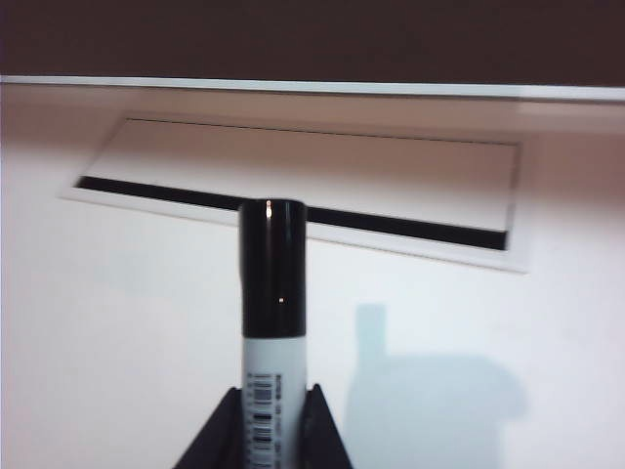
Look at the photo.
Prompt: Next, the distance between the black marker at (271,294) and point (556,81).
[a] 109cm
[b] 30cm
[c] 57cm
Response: b

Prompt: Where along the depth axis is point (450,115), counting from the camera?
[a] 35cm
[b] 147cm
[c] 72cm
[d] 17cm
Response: a

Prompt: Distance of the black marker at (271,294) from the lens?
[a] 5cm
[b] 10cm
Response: b

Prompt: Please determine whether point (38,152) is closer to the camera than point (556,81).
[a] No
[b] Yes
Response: a

